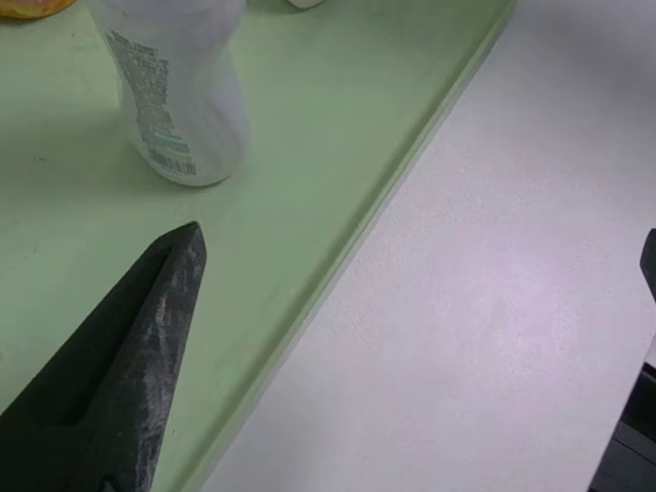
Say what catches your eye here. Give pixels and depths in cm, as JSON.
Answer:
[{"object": "upright white plastic bottle", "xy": [172, 62], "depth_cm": 16.6}]

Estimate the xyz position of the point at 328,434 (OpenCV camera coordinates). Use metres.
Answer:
(0.001, 0.076, 0.234)

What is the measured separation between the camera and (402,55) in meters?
0.284

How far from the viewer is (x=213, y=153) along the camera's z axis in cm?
22.4

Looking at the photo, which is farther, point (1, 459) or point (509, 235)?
point (509, 235)

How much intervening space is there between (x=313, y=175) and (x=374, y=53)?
70mm

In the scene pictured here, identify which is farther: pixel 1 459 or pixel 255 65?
pixel 255 65

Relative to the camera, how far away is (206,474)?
22.3 centimetres

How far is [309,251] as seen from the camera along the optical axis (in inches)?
9.92

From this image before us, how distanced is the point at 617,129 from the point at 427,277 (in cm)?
13.2

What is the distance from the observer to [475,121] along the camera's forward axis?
28.1 centimetres

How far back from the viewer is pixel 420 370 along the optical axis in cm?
24.6

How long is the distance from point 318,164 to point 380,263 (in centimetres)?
5.1

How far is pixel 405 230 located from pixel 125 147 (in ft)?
0.406

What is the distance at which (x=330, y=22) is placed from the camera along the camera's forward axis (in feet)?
0.930

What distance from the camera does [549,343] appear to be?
0.840 ft

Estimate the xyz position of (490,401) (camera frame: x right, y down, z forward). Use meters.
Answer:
(0.070, 0.067, 0.246)

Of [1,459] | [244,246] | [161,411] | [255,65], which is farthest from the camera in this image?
[255,65]
